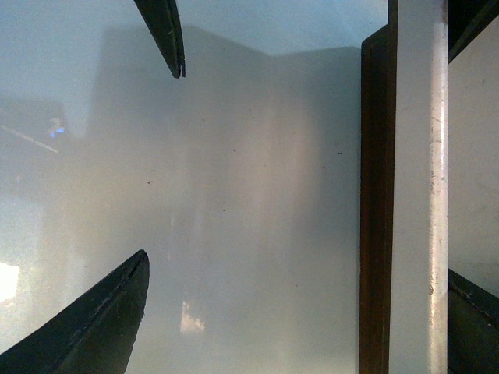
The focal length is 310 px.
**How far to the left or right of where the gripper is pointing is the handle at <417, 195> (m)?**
0.036 meters right.

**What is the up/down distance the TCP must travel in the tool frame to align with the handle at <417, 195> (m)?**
0.028 meters up.

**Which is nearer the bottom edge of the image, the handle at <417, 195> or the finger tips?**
The finger tips.

